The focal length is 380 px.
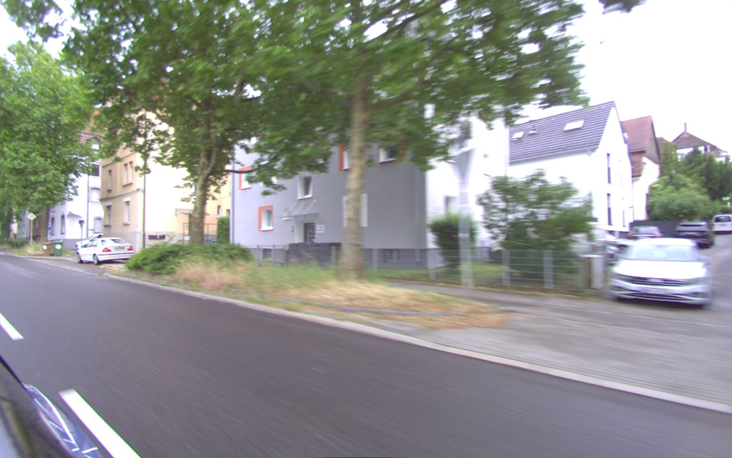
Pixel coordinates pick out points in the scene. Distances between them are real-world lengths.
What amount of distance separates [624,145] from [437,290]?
26.4m

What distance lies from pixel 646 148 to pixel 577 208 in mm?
30771

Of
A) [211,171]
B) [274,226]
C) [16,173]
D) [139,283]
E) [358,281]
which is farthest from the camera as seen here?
[16,173]

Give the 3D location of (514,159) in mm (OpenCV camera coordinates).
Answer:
(11446, -4943, 28327)

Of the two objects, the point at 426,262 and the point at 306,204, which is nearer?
the point at 426,262

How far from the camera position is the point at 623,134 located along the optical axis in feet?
93.8

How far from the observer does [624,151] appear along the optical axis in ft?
95.4

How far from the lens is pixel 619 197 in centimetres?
2746

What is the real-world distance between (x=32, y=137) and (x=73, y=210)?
2120 centimetres

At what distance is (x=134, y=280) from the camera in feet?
38.9

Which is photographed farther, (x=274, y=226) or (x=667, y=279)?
(x=274, y=226)

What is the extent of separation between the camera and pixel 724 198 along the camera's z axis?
45.4m

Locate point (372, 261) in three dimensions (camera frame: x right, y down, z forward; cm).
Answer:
(56, 156, 1814)

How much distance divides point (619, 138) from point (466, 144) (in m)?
27.6

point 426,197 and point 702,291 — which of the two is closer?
point 702,291

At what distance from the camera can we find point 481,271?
47.3 ft

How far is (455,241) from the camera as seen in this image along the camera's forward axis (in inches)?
535

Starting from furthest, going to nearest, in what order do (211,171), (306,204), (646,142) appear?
(646,142)
(306,204)
(211,171)

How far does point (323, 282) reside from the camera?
7.70 meters

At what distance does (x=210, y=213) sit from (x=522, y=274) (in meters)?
30.3

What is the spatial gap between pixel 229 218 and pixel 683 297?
2936 cm

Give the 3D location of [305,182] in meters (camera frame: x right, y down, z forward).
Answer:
(-3.19, -2.55, 22.15)

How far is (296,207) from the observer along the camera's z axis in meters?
21.9
